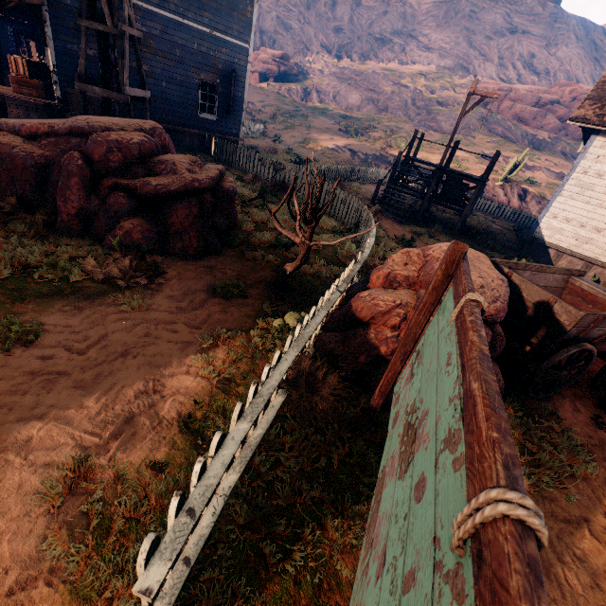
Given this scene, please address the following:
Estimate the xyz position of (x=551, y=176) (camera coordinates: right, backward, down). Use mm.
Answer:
(24558, -29938, -12490)

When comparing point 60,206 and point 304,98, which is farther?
point 304,98

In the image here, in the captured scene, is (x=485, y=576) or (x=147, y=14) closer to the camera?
(x=485, y=576)

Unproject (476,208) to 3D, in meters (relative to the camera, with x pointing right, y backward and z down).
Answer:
(12.84, -22.39, -6.96)

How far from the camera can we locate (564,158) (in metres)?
36.1

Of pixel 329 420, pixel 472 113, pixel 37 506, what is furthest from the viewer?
pixel 472 113

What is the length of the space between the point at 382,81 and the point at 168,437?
5906cm

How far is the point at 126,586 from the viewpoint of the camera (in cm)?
203

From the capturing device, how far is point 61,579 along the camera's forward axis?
1.91 meters

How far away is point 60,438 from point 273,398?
202 cm

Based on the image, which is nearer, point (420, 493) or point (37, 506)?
point (420, 493)

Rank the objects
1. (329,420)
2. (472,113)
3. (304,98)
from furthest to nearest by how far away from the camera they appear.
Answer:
1. (304,98)
2. (472,113)
3. (329,420)

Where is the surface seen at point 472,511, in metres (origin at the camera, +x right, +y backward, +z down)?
(0.44, -0.78, 0.54)

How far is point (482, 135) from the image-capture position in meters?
36.8

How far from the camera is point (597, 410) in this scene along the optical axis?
4.99m

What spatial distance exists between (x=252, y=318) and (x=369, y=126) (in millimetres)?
40090

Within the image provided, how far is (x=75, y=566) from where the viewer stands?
2041 mm

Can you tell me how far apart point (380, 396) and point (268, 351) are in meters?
1.72

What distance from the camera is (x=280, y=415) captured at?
353cm

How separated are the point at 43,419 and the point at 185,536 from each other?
218cm

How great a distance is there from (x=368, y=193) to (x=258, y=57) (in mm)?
43197

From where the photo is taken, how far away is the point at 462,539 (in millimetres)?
776

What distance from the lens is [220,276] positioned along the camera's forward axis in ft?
19.2
